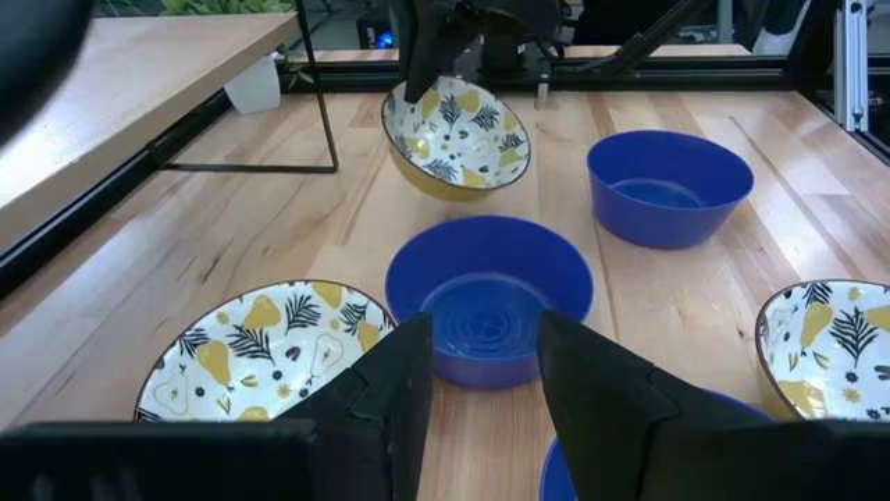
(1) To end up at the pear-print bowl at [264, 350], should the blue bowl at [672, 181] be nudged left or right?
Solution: Left
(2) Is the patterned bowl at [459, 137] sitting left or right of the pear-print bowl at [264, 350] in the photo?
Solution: Right
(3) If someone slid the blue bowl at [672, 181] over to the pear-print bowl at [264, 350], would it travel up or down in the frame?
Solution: Down
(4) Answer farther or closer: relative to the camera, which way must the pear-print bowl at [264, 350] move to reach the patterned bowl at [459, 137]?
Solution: Farther
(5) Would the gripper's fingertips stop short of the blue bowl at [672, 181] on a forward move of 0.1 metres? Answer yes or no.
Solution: Yes
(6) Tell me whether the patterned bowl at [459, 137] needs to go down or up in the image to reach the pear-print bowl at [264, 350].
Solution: Down
